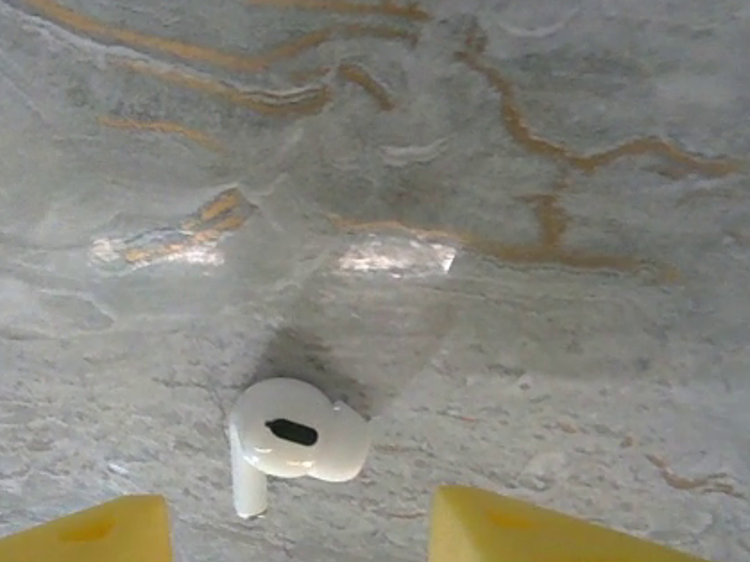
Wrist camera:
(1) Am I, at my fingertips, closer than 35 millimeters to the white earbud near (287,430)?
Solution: Yes.
